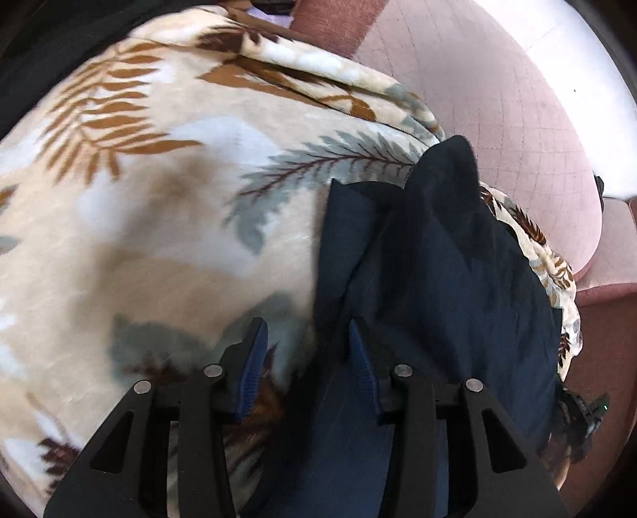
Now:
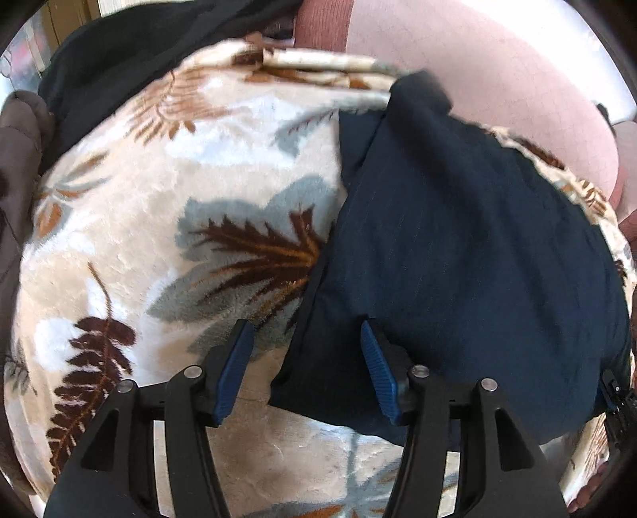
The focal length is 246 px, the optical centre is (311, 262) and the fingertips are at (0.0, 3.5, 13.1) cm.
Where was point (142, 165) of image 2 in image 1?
[53, 234]
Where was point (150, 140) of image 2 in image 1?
[63, 178]
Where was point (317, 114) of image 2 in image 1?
[298, 166]
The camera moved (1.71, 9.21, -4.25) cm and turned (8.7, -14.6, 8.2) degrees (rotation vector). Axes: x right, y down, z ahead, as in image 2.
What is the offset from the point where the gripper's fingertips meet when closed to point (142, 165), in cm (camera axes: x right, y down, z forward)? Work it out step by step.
Match in image 1: (53, 234)
Lens distortion: too large to triangulate
Depth ≈ 14.5 cm
Right of the camera ≈ -12.9 cm
Down from the camera ≈ -7.4 cm
Offset = (right, down, depth) - fingertips = (-12.9, -7.4, 14.5) - (0.0, 3.5, 13.1) = (-12.9, -10.9, 1.4) cm
If I closed now, would that point be between the fingertips? no
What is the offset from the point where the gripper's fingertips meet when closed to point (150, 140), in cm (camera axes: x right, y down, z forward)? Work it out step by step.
Match in image 1: (63, 178)
Lens distortion: too large to triangulate
Depth ≈ 15.6 cm
Right of the camera ≈ -13.6 cm
Down from the camera ≈ -10.4 cm
Offset = (right, down, depth) - fingertips = (-13.6, -10.4, 15.6) - (0.0, 3.5, 13.1) = (-13.6, -13.9, 2.5) cm
If I closed now, would that point be between the fingertips? no
